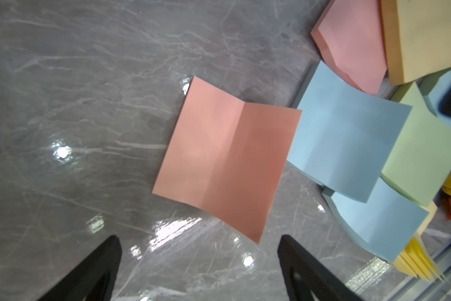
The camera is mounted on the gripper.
the curled top page at (221, 171) real width = 3 inches.
closer to viewer the thin green page at (406, 168) vs the curled pink page at (346, 32) = The curled pink page.
the curled top page at (221, 171) camera distance = 5 inches.
